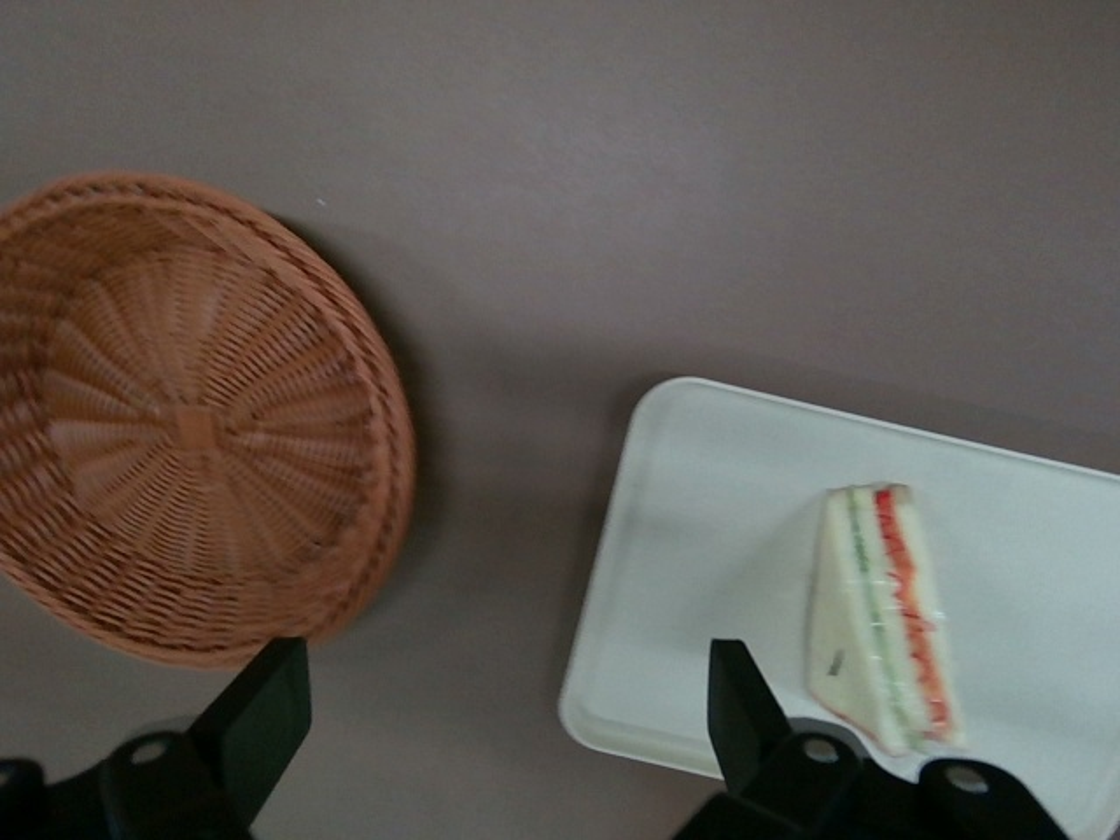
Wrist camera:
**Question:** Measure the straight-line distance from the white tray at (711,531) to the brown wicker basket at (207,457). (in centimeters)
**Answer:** 32.3 cm

